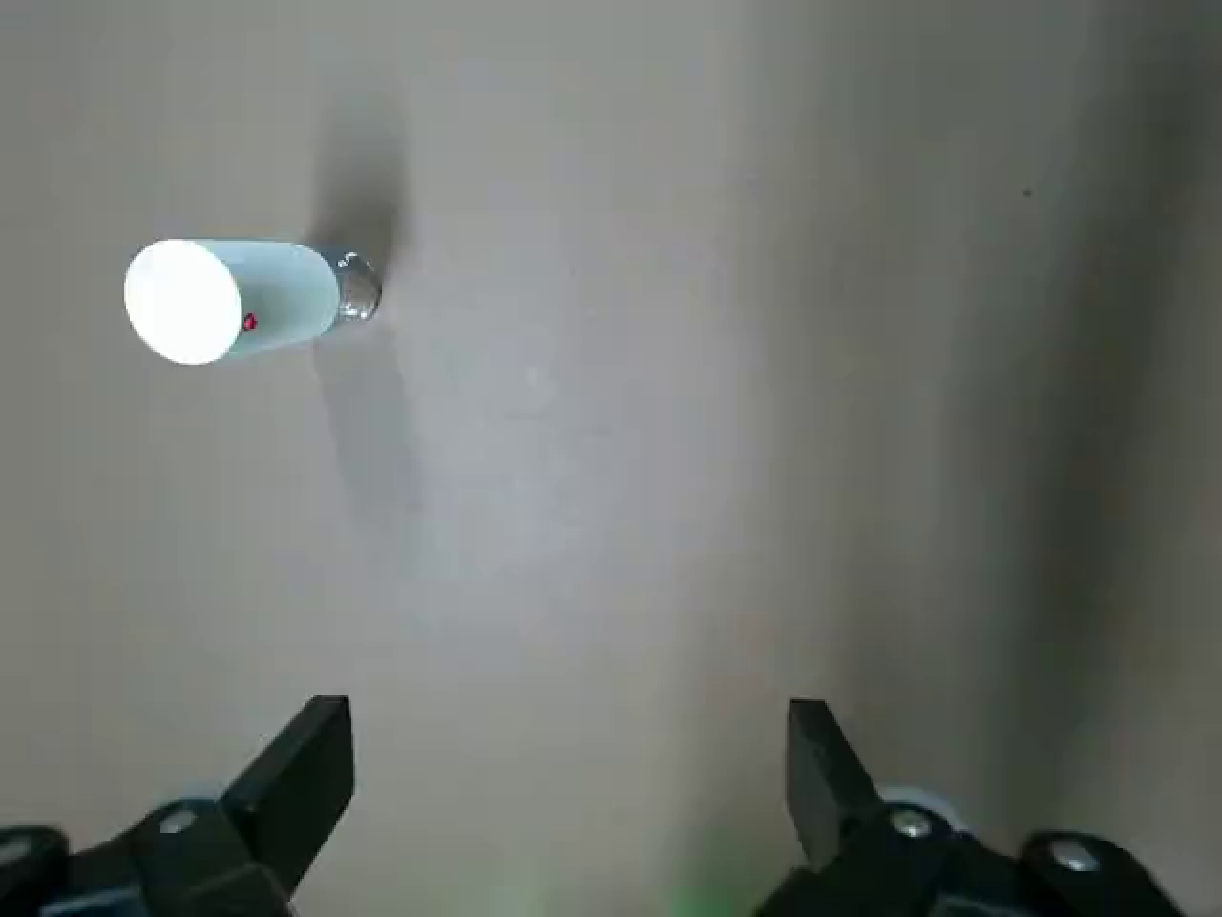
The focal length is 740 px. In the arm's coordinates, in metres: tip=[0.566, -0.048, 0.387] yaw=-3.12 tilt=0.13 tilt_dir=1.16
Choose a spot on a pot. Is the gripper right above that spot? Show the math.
Pot: pixel (237, 298)
Spot straight below the gripper: (640, 409)
Offset right in the picture ≈ -0.185 m
Offset up in the picture ≈ 0.082 m
Picture right, in the arm's axes = (cos(yaw), sin(yaw)) = (cos(-3.12), sin(-3.12)) = (-1.000, -0.022)
Picture up, in the arm's axes = (-sin(yaw), cos(yaw)) = (0.022, -1.000)
Move = offset right × picture right + offset up × picture up = -0.185 × (-1.000, -0.022) + 0.082 × (0.022, -1.000) = (0.187, -0.078) m
New position = tip + move = (0.566, -0.048) + (0.187, -0.078) = (0.753, -0.126) m
Length of the move = √(0.187² + (-0.078)²) = 0.203 m
Lined up (within 0.02 m)? 0.203 ≥ 0.02, so no
